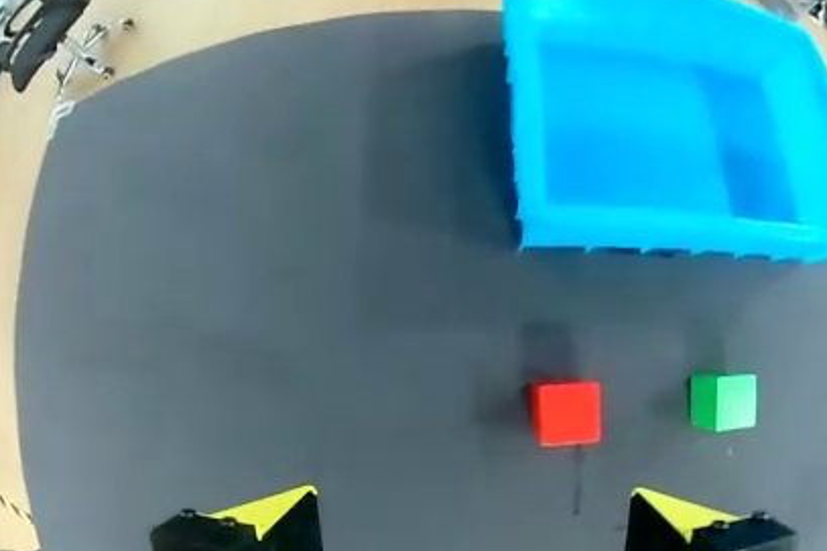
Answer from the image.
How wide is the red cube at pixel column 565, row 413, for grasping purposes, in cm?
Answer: 3.5
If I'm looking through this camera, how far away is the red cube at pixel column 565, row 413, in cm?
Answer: 19.8
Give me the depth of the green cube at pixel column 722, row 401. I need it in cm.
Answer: 19.9
